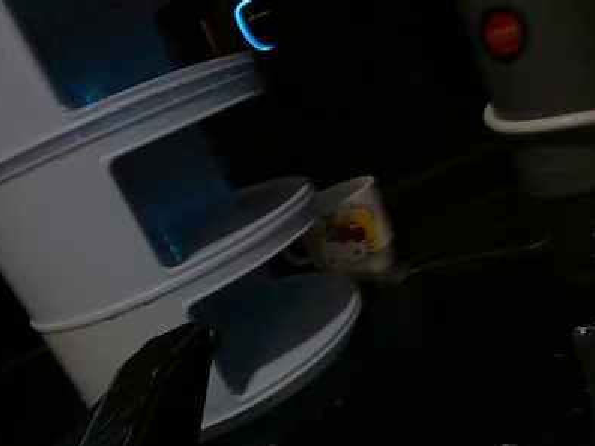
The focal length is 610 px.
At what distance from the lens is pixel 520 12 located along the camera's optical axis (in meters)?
0.52

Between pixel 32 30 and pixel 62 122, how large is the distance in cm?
5.5

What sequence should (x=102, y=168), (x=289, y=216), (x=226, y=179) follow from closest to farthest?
(x=102, y=168) < (x=289, y=216) < (x=226, y=179)

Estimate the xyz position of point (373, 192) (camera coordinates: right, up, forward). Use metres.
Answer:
(0.070, 0.028, 0.571)

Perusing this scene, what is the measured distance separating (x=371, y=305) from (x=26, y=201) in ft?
0.91

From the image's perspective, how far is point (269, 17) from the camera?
638 mm

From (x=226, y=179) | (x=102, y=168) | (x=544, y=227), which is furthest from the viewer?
(x=226, y=179)

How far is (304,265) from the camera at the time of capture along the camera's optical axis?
0.61m

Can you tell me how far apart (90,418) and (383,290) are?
473mm

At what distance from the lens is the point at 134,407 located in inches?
3.12

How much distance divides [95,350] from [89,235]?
8.4cm

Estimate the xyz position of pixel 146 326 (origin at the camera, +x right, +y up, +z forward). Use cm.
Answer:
(-9.8, -6.8, 40.5)

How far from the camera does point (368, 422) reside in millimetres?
360

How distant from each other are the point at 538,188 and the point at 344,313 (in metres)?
0.24

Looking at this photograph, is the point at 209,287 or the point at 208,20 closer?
the point at 209,287

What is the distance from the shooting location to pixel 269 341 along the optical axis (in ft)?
1.61

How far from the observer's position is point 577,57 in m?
0.52

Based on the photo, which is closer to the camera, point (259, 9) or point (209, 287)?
point (209, 287)

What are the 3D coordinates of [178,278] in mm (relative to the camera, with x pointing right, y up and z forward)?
(-76, -36, 400)

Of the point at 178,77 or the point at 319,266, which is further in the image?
the point at 319,266

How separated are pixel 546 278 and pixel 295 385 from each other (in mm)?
197

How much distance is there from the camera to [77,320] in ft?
1.36

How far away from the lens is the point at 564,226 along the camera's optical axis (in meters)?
0.50
